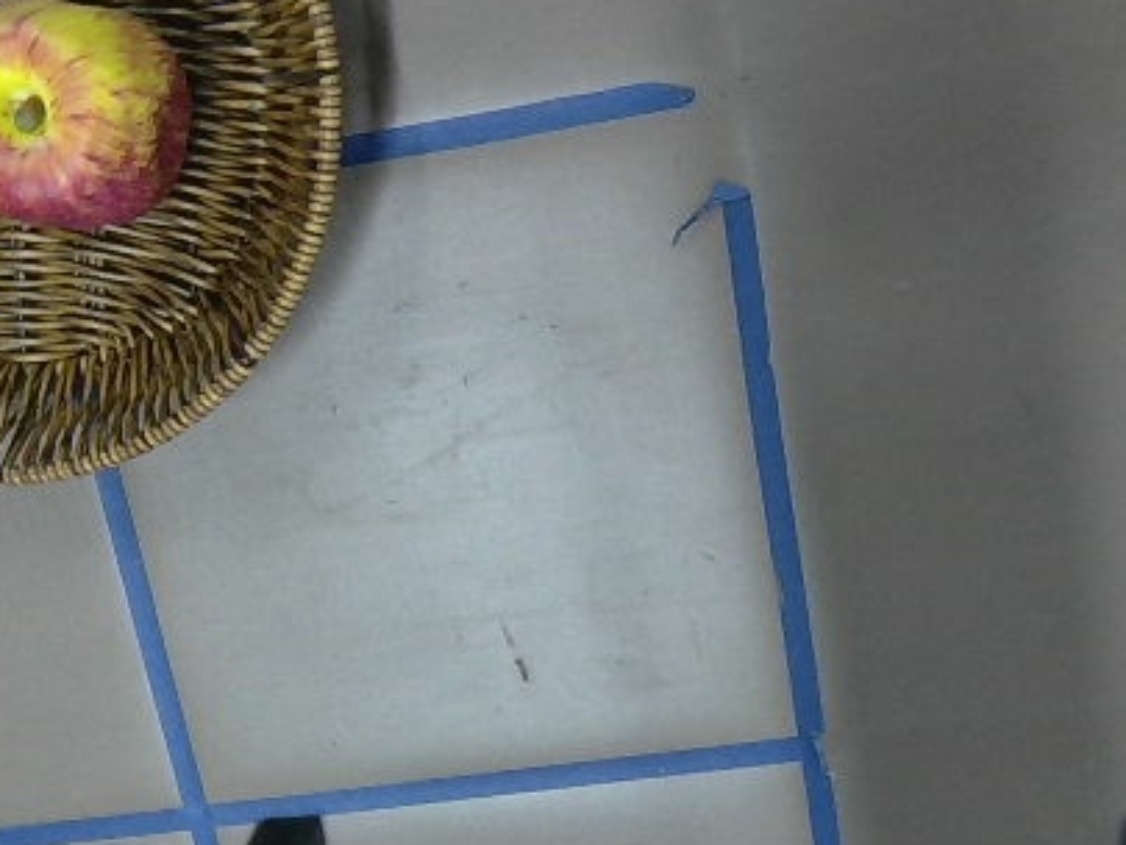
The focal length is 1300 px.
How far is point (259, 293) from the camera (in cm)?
41.8
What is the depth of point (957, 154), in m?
0.415
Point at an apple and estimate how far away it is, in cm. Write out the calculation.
Position in the image: (59, 98)
Endpoints: (39, 224), (74, 4)
Size in pixels = √((74 − 39)² + (224 − 4)²) = 223 px
Real size ≈ 6.3 cm
Distance = focal length × real size / size in pixels = 1300 × 6.3 / 223 = 36.7 cm
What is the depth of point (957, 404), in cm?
43.7
